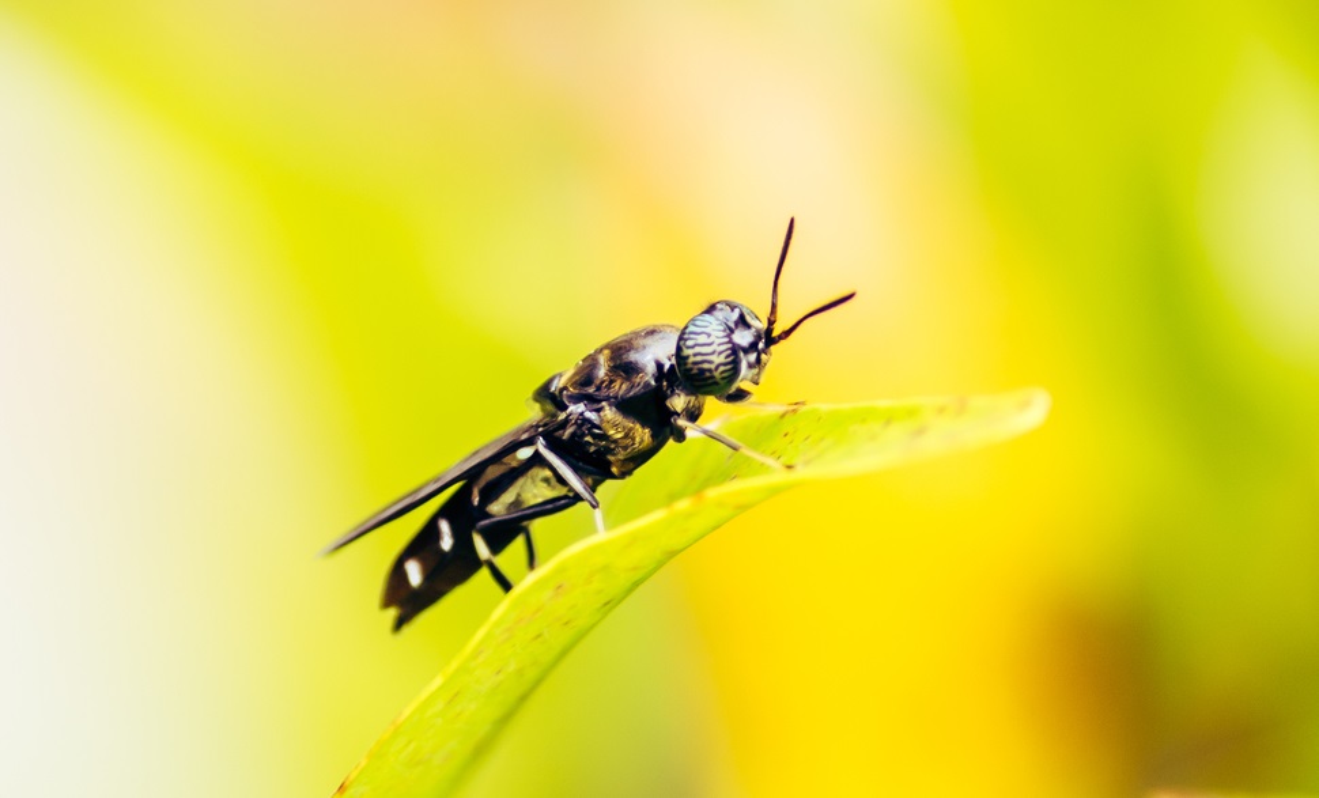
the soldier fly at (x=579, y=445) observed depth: 2.3 inches
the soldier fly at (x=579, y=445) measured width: 0.2 inches
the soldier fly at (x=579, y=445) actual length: 0.7 inches
